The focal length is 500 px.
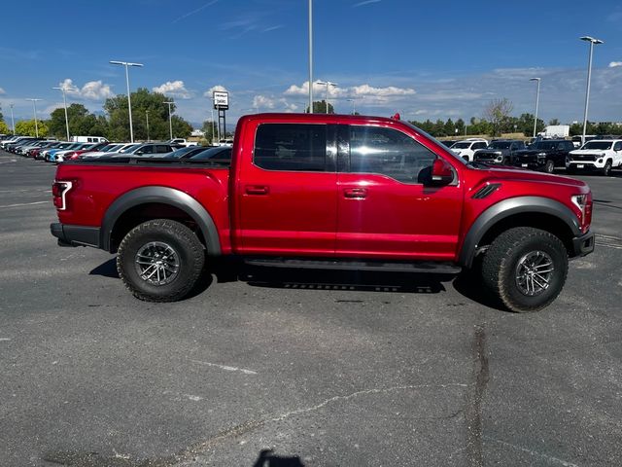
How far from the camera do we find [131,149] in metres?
26.2

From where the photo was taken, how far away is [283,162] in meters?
4.92

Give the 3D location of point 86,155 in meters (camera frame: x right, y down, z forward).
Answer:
(-13.67, -4.77, 30.33)

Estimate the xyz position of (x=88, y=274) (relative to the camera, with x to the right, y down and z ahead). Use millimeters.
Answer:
(-2784, 518, 6230)

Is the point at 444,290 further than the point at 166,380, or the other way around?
the point at 444,290

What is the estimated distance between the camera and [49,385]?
3.43 metres

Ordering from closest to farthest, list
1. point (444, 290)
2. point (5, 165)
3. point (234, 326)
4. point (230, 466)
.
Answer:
point (230, 466)
point (234, 326)
point (444, 290)
point (5, 165)

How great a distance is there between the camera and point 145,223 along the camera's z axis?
5078 millimetres

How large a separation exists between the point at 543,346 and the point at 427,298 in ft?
4.73

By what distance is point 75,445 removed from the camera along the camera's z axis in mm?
2781

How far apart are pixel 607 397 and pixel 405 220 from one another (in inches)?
86.6

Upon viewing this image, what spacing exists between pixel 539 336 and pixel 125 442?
347 centimetres

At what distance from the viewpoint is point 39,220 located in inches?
406

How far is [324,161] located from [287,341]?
1.77 meters

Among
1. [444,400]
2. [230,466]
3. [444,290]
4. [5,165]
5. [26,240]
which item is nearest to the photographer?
[230,466]

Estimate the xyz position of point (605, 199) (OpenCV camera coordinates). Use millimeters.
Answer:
(8421, -957, 14188)

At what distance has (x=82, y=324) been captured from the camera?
180 inches

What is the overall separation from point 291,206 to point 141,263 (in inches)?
64.9

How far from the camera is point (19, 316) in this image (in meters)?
4.74

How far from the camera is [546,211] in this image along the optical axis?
475 cm

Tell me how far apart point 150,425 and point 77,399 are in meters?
0.64

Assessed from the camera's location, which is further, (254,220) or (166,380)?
(254,220)

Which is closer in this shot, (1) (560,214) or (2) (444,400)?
(2) (444,400)
